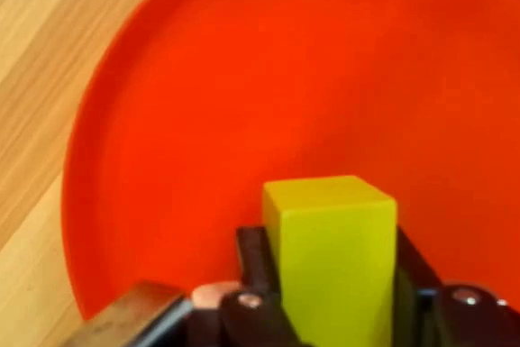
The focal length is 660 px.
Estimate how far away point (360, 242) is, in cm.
15.1
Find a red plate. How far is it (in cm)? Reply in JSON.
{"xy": [385, 41], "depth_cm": 20.4}
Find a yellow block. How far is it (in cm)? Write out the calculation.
Position in the image: (329, 214)
Endpoints: (279, 279), (392, 279)
Span in the image = 392 - 279 = 113 px
True span: about 2.6 cm
Depth = focal length * true span / span in the image = 660 * 2.6 / 113 = 15.2 cm
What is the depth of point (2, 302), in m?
0.222
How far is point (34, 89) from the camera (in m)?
0.205
